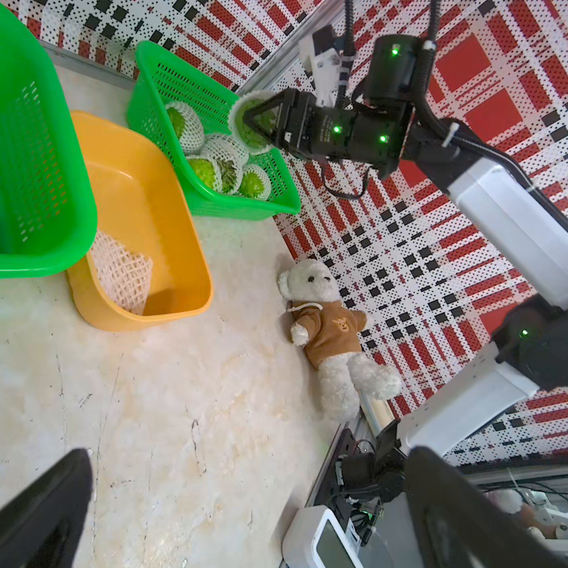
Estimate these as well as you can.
the yellow tub at pixel (145, 216) horizontal side vs hand: left
fingertips to the yellow tub at pixel (145, 216) along approach axis (inches): 15.4
